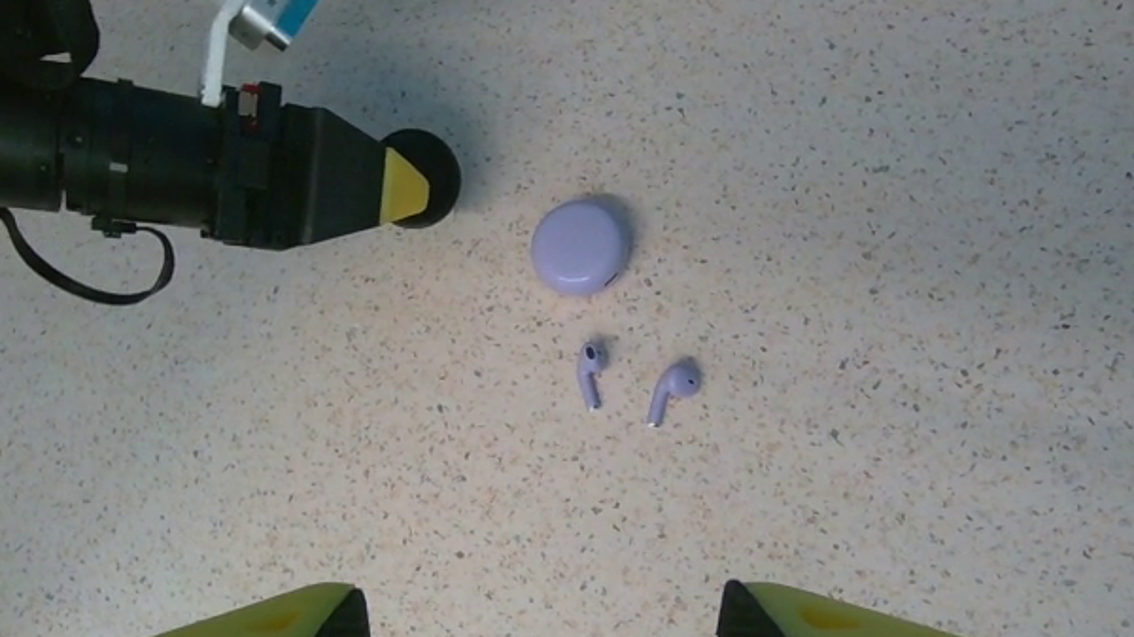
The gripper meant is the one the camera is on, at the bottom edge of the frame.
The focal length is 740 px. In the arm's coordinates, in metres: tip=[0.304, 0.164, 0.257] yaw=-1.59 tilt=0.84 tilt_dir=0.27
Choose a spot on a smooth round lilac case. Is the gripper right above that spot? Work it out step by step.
Smooth round lilac case: pixel (581, 241)
Going straight down, the gripper lands at: (716, 603)
Error right in the picture ≈ -0.048 m
Error up in the picture ≈ 0.169 m
Picture right, in the arm's axes = (cos(yaw), sin(yaw)) = (cos(-1.59), sin(-1.59)) = (-0.019, -1.000)
Picture up, in the arm's axes = (-sin(yaw), cos(yaw)) = (1.000, -0.019)
Move = error right × picture right + error up × picture up = -0.048 × (-0.019, -1.000) + 0.169 × (1.000, -0.019) = (0.170, 0.045) m
Target = tip + move = (0.304, 0.164) + (0.170, 0.045) = (0.474, 0.209) m
Length of the move = √(0.170² + 0.045²) = 0.176 m
Lined up (within 0.02 m)? 0.176 ≥ 0.02, so no
